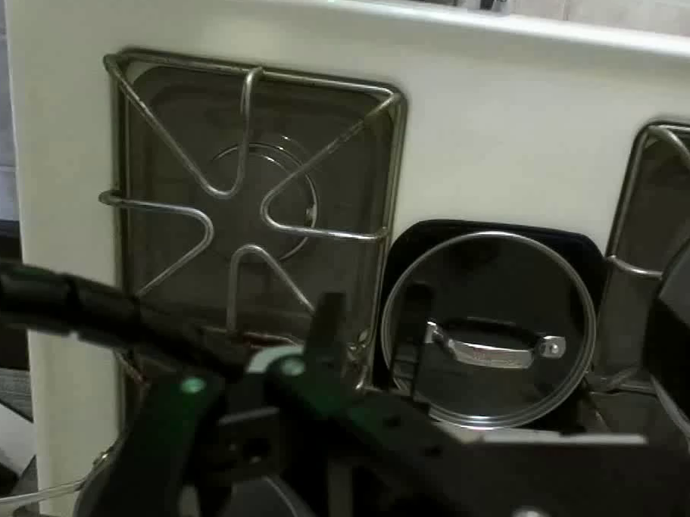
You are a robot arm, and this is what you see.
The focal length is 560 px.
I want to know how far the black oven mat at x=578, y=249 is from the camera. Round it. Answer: 16 in.
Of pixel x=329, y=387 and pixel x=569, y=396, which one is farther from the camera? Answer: Pixel x=569, y=396.
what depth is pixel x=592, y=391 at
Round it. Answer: 18 in.
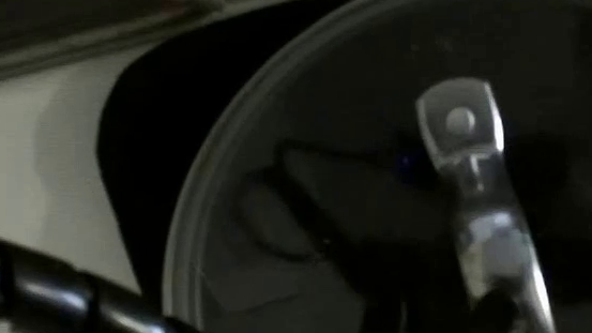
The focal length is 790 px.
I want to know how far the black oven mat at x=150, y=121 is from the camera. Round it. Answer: 8 in.
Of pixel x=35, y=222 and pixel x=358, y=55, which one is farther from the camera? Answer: Pixel x=35, y=222.
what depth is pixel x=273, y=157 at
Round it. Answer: 8 in.
